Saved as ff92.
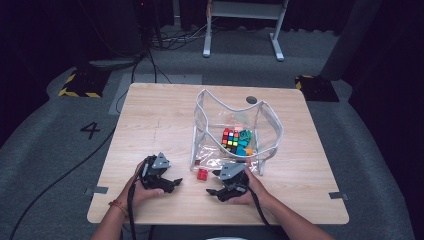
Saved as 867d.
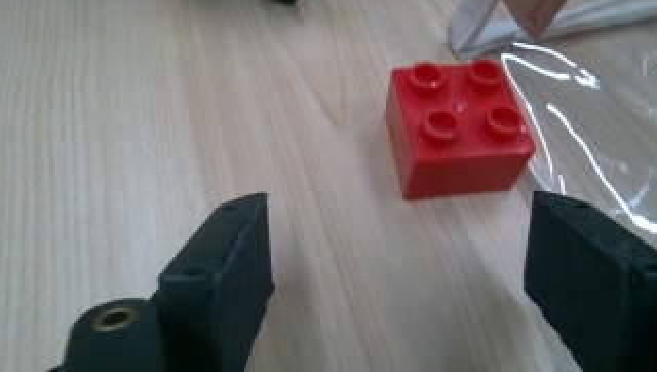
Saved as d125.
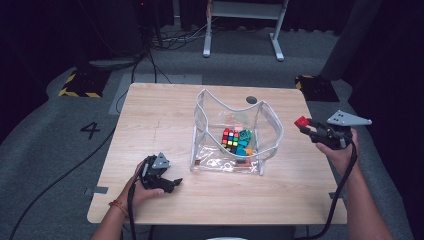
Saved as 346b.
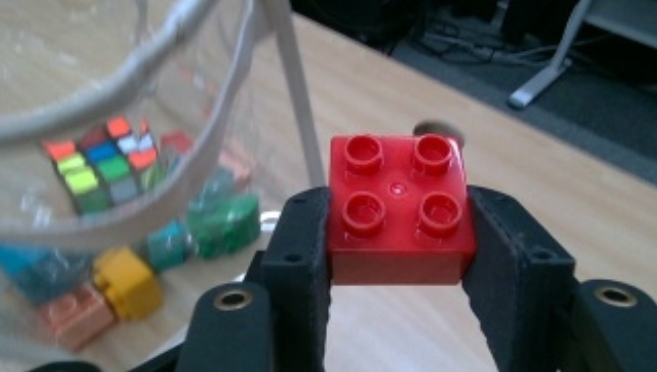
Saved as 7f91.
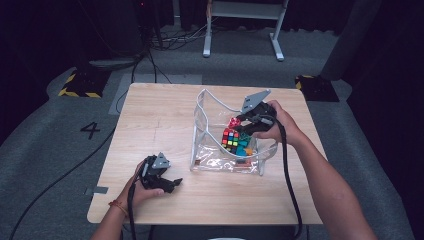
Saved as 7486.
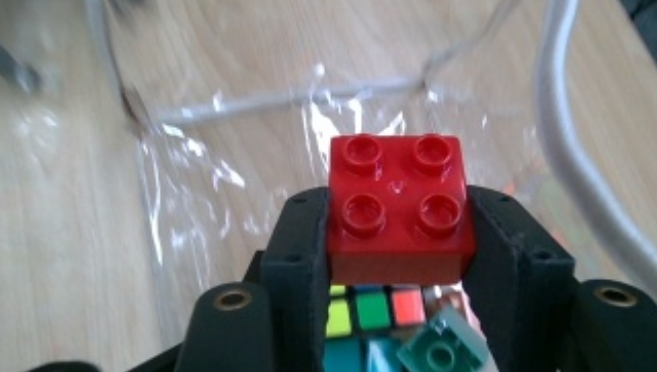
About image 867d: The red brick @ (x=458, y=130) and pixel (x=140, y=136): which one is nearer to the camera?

The red brick @ (x=458, y=130).

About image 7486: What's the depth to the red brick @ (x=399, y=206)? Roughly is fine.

0.10 metres.

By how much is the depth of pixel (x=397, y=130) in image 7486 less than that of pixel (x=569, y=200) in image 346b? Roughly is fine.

0.06 metres.

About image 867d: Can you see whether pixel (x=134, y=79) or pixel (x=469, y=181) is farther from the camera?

Pixel (x=134, y=79).

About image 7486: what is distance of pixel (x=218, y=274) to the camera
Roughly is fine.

0.26 metres.

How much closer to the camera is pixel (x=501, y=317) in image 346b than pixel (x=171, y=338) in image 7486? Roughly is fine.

0.17 metres.

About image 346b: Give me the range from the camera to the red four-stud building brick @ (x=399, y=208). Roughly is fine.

0.10 metres.

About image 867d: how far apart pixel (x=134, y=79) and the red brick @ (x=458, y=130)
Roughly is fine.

0.10 metres.

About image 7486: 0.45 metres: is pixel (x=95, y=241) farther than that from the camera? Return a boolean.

False

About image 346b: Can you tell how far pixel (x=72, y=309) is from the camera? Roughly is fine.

0.25 metres.

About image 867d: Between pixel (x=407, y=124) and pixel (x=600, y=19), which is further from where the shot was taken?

Pixel (x=600, y=19).

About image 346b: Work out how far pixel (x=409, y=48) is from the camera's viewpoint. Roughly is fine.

1.88 metres.

